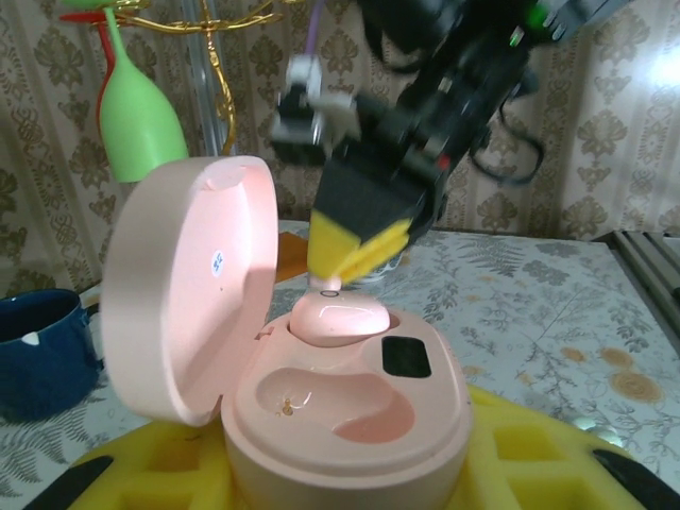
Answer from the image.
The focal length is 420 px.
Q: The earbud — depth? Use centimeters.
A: 8.2 centimeters
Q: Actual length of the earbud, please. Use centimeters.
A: 2.0 centimeters
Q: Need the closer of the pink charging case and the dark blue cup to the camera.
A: the pink charging case
